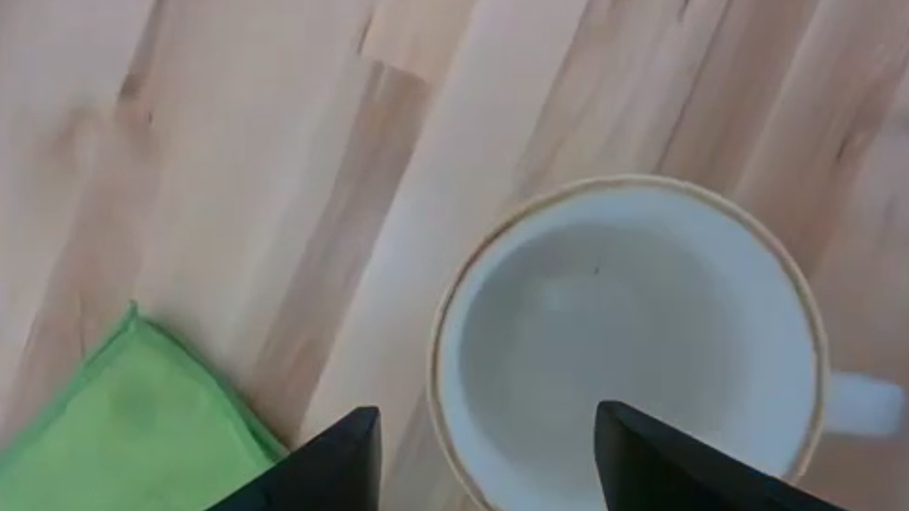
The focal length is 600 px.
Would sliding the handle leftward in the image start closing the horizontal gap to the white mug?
Yes
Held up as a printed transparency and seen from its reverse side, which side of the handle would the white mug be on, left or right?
Right
